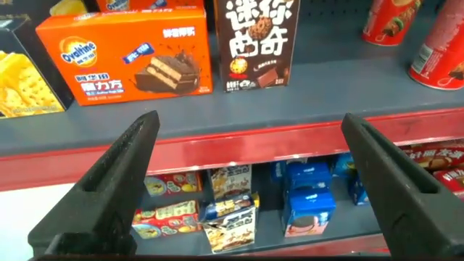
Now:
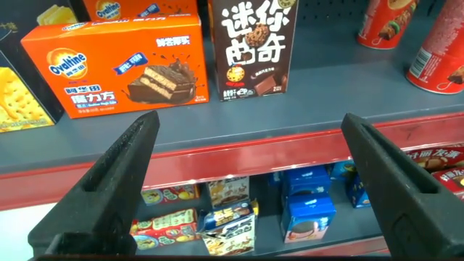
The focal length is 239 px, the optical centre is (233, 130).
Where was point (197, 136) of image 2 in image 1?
[200, 124]
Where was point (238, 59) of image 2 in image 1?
[242, 51]
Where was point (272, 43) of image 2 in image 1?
[275, 35]
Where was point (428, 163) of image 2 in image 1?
[432, 163]
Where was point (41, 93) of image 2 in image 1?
[53, 80]
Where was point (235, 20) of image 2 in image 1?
[239, 13]
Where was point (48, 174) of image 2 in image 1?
[58, 157]
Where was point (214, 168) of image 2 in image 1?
[216, 155]
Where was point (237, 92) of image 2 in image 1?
[240, 84]
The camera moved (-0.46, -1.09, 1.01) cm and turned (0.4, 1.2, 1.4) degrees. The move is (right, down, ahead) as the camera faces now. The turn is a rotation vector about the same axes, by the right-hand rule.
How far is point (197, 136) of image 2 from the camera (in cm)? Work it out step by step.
Match in image 1: (200, 124)
Lens distortion: small
Without the rotation = (200, 124) rotated by (-0.4, -1.2, -1.4) degrees = (195, 127)
Shift in y = 127 - 136 = -9 px, too small to triangulate
Depth by eye ~ 27.8 cm
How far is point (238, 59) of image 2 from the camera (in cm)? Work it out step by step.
Match in image 1: (242, 51)
Lens distortion: small
Without the rotation = (242, 51) rotated by (-0.4, -1.2, -1.4) degrees = (235, 53)
Shift in y = 53 - 59 = -6 px, too small to triangulate
Depth by eye ~ 28.3 cm
